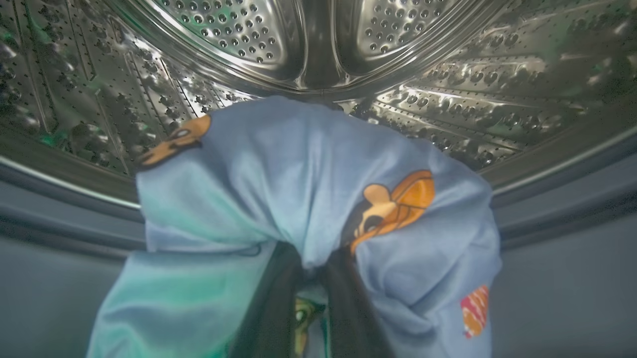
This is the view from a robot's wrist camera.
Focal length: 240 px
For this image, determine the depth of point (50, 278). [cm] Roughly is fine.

About 11 cm from the camera.

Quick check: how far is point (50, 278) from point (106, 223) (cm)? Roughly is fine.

Roughly 3 cm in a straight line.

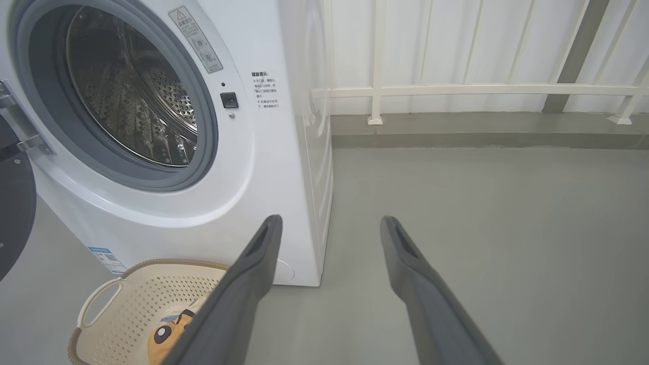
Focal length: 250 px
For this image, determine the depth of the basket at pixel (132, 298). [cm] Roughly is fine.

About 55 cm from the camera.

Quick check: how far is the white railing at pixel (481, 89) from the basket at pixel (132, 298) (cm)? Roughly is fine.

Roughly 147 cm in a straight line.

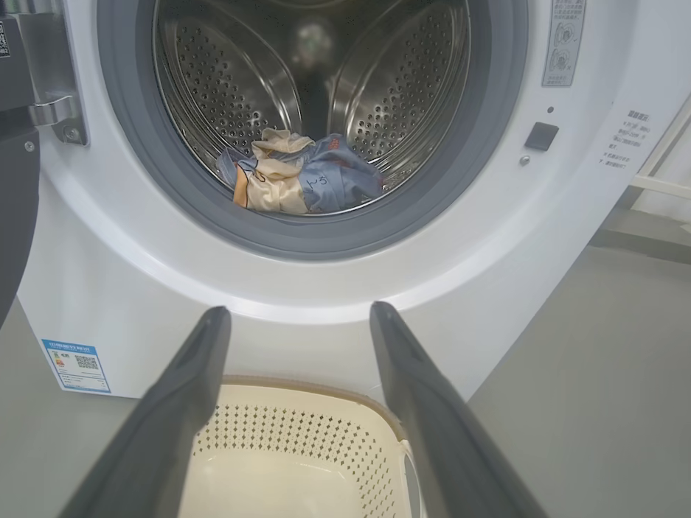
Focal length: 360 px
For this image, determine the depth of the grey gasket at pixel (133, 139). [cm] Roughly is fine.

About 30 cm from the camera.

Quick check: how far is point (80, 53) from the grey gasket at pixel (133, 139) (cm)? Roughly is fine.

Roughly 7 cm in a straight line.

